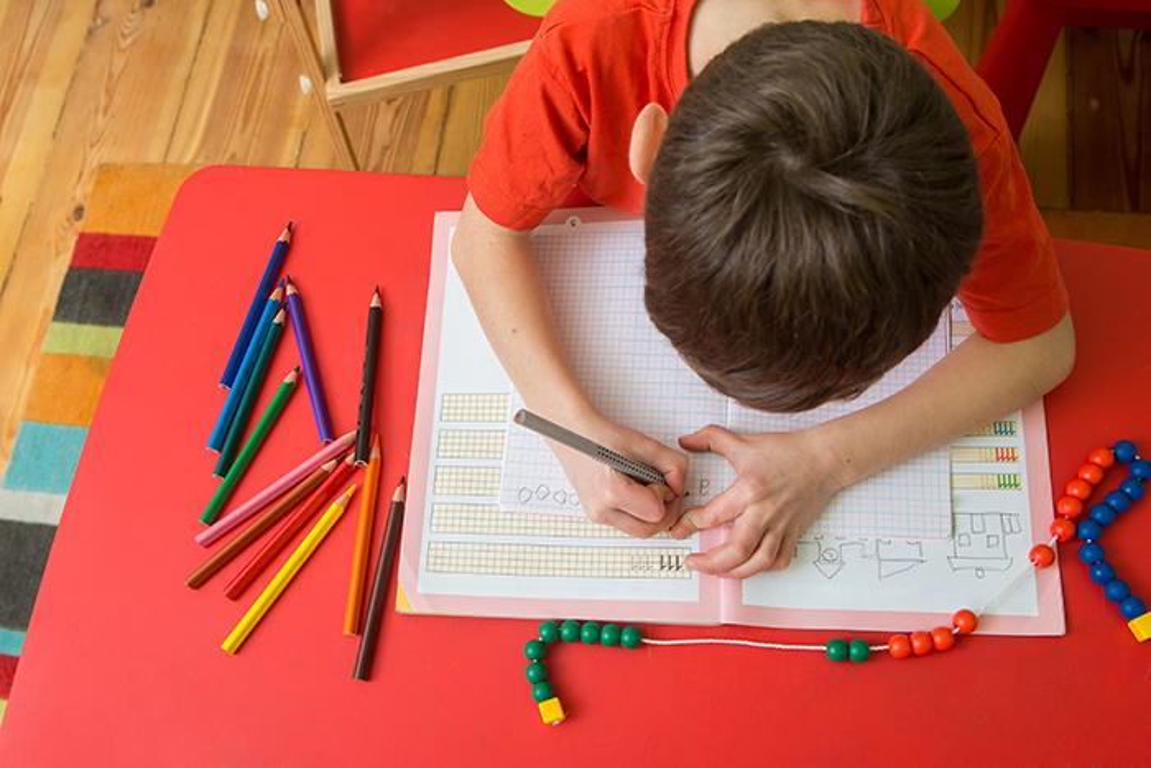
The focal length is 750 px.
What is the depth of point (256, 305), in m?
0.76
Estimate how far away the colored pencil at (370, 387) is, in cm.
72.1
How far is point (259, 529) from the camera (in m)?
0.69
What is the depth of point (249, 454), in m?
0.71
